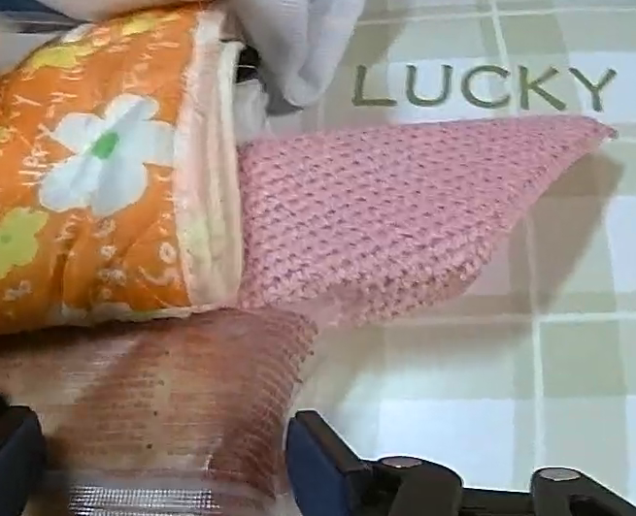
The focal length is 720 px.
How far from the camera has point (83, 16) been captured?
0.232m

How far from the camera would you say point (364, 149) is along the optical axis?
216 millimetres

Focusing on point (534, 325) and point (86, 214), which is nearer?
point (86, 214)

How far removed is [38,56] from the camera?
0.220 meters

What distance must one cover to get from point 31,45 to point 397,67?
0.140 meters

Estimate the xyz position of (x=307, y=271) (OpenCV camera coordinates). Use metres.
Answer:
(-0.003, 0.004, 0.201)

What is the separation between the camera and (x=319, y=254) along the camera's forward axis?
202 mm

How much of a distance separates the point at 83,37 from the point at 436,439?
16.9cm

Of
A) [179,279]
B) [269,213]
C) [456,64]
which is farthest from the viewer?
[456,64]

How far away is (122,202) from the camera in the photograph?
7.34 inches

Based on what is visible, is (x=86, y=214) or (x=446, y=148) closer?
(x=86, y=214)

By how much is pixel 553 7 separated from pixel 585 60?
34mm

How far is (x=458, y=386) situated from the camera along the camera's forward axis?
0.685 ft

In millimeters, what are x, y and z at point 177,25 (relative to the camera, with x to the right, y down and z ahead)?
(-43, -74, 218)

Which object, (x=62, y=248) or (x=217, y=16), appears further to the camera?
(x=217, y=16)

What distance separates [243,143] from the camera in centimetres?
22.6

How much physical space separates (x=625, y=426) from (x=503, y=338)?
0.046 metres

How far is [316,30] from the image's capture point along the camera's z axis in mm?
247

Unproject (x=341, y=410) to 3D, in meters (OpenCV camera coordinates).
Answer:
(0.008, 0.045, 0.211)

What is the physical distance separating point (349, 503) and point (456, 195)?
0.123 meters

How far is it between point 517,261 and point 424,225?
44 millimetres

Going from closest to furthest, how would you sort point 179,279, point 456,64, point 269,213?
point 179,279 < point 269,213 < point 456,64

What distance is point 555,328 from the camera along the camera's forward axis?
212mm
